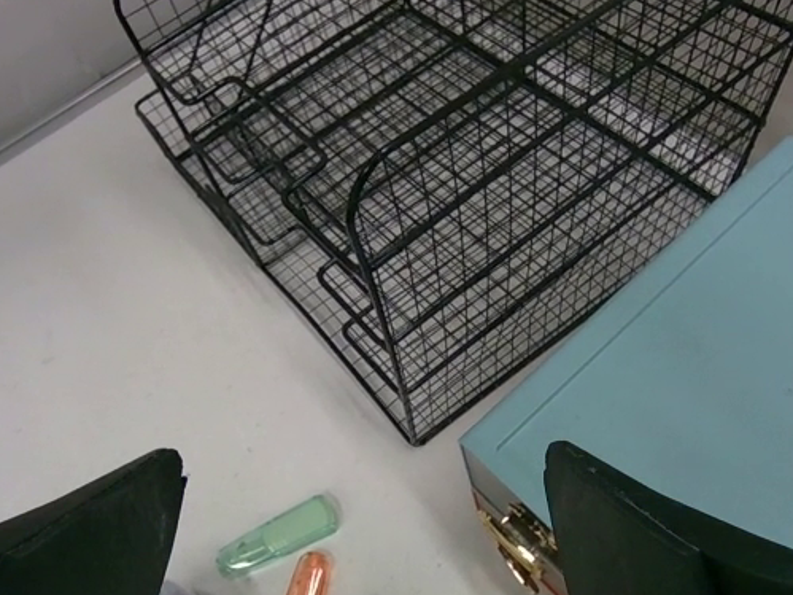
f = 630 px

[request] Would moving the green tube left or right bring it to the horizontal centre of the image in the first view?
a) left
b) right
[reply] b
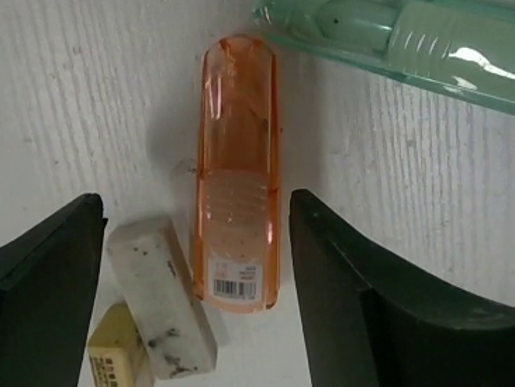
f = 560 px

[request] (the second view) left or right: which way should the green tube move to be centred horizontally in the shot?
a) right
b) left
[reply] b
